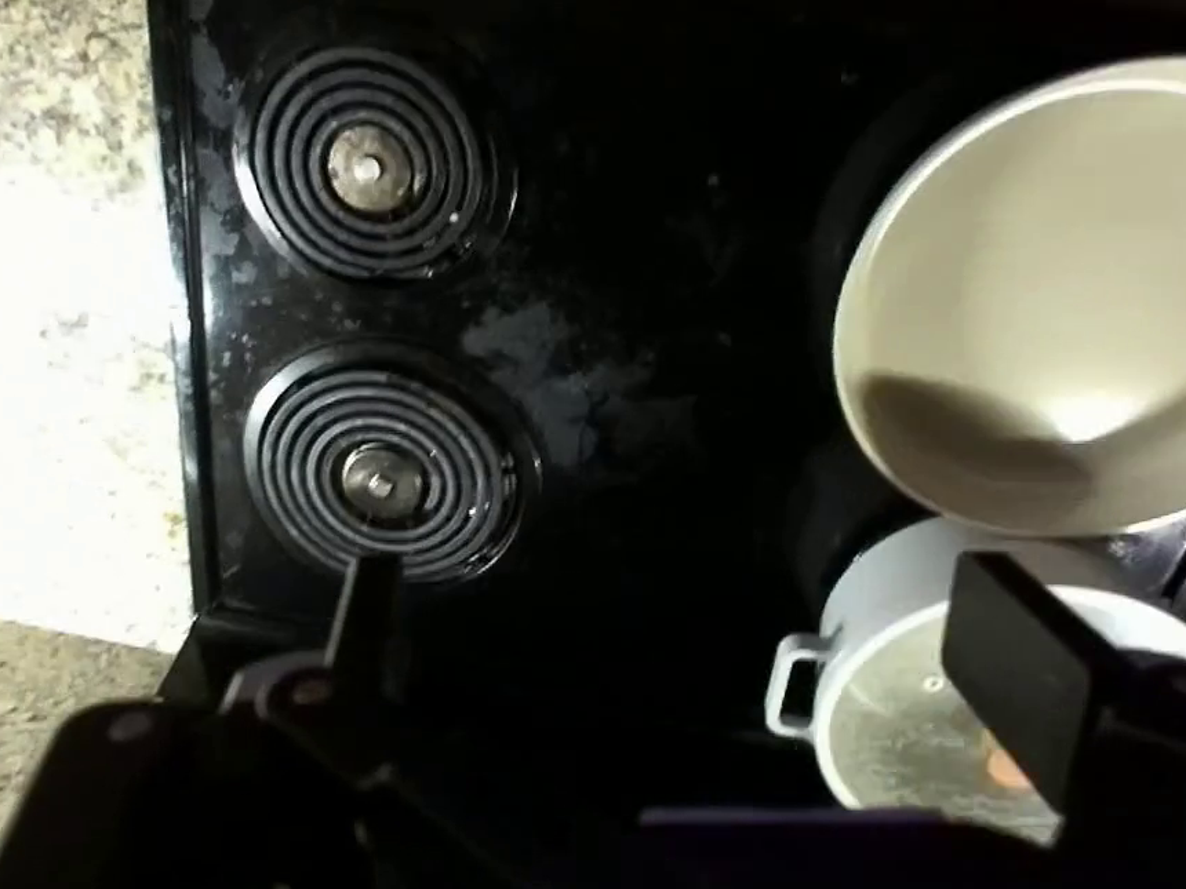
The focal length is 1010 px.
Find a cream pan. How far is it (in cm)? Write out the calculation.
Position in the image: (1094, 276)
Endpoints: (1101, 66), (1101, 535)
Size in the image = 535 − 66 = 469 px
Real size ≈ 28.3 cm
Distance from the camera = focal length × real size / size in the image = 1010 × 28.3 / 469 = 60.9 cm
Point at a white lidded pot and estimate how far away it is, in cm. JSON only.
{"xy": [875, 605], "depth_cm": 66.9}
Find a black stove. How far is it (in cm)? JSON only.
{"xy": [654, 343], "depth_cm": 67.7}
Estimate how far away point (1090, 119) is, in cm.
55.4
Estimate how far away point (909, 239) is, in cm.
60.1
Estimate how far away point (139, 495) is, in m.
0.871
